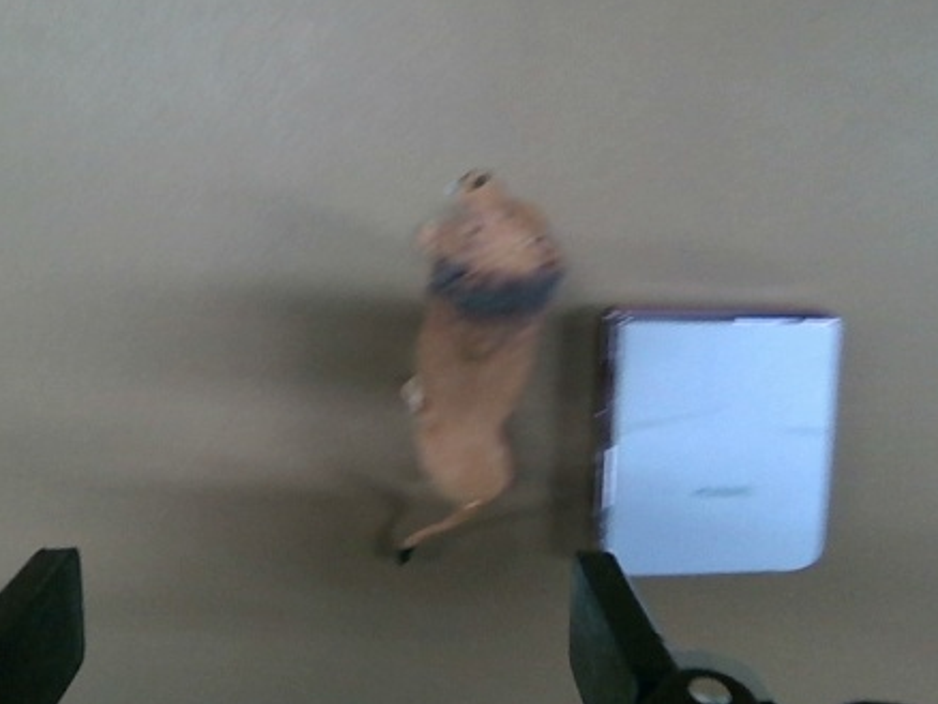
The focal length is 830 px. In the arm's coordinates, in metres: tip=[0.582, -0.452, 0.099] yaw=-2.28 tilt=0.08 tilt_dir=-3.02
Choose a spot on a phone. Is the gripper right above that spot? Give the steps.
Phone: pixel (718, 444)
Going straight down, the gripper lands at: (330, 402)
Offset right in the picture ≈ 0.124 m
Offset up in the picture ≈ -0.014 m
Picture right, in the arm's axes = (cos(yaw), sin(yaw)) = (cos(-2.28), sin(-2.28)) = (-0.651, -0.759)
Picture up, in the arm's axes = (-sin(yaw), cos(yaw)) = (0.759, -0.651)
Move = offset right × picture right + offset up × picture up = 0.124 × (-0.651, -0.759) + (-0.014) × (0.759, -0.651) = (-0.091, -0.085) m
New position = tip + move = (0.582, -0.452) + (-0.091, -0.085) = (0.491, -0.537) m
Distance to move = √((-0.091)² + (-0.085)²) = 0.125 m
Lined up (within 0.02 m)? 0.125 ≥ 0.02, so no
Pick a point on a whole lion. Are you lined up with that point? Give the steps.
Whole lion: pixel (480, 356)
Going straight down, the gripper lands at: (330, 402)
Offset right in the picture ≈ 0.040 m
Offset up in the picture ≈ 0.029 m
Picture right, in the arm's axes = (cos(yaw), sin(yaw)) = (cos(-2.28), sin(-2.28)) = (-0.651, -0.759)
Picture up, in the arm's axes = (-sin(yaw), cos(yaw)) = (0.759, -0.651)
Move = offset right × picture right + offset up × picture up = 0.040 × (-0.651, -0.759) + 0.029 × (0.759, -0.651) = (-0.004, -0.049) m
New position = tip + move = (0.582, -0.452) + (-0.004, -0.049) = (0.578, -0.501) m
Distance to move = √((-0.004)² + (-0.049)²) = 0.049 m
Lined up (within 0.02 m)? 0.049 ≥ 0.02, so no
